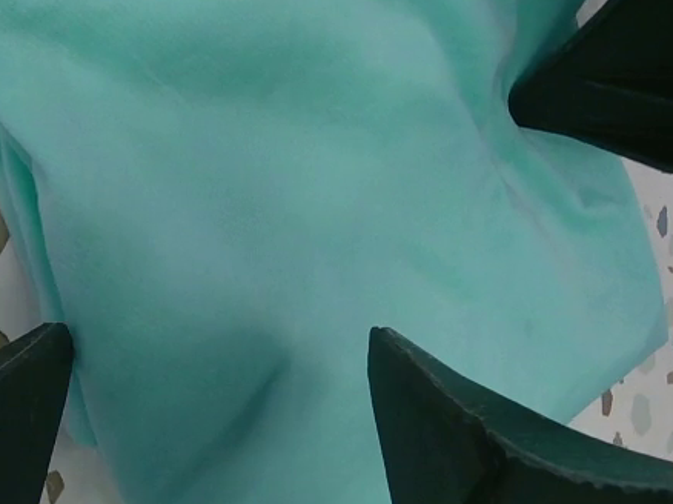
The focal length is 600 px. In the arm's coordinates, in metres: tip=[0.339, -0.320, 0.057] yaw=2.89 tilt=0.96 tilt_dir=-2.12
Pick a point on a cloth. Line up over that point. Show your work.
Cloth: at (252, 151)
Spot straight below the gripper: (195, 332)
Gap right in the image ~ 0.019 m
Gap up in the image ~ 0.052 m
Image right, in the arm's axes = (cos(yaw), sin(yaw)) = (cos(2.89), sin(2.89)) = (-0.969, 0.249)
Image up, in the arm's axes = (-sin(yaw), cos(yaw)) = (-0.249, -0.969)
Move = gap right * image right + gap up * image up = 0.019 * (-0.969, 0.249) + 0.052 * (-0.249, -0.969) = (-0.031, -0.046) m
Goal = tip + move = (0.339, -0.320) + (-0.031, -0.046) = (0.308, -0.366) m
Distance to move = sqrt((-0.031)**2 + (-0.046)**2) = 0.055 m
Already lined up (within 0.02 m)? 0.055 >= 0.02, so no
